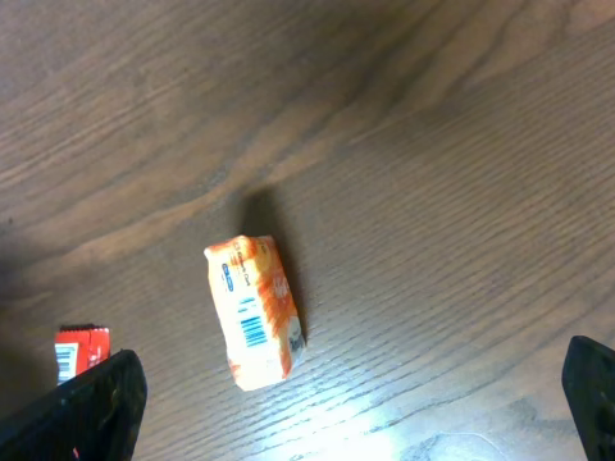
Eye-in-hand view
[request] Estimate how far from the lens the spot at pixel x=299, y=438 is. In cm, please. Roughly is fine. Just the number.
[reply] 26
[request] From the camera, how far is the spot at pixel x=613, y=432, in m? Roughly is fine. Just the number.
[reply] 0.08
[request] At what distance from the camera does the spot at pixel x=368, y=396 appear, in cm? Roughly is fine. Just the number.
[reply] 25
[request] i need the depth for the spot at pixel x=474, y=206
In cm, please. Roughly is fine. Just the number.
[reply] 24
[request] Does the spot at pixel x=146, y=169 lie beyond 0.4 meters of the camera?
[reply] No
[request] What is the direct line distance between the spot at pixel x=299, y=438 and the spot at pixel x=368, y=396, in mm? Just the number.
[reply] 51
